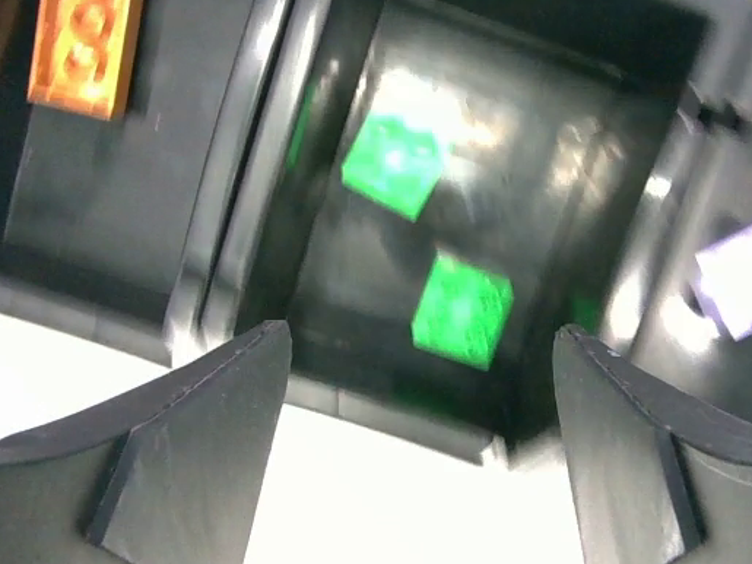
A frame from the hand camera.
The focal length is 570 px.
Q: Would advancing the gripper 10 cm along its pointing direction carry the fingertips beyond the point level with the green brick at (465, 306)? Answer yes or no.
A: yes
Q: Is rightward gripper motion going to take it away from the green brick at (465, 306)? Answer yes or no.
A: no
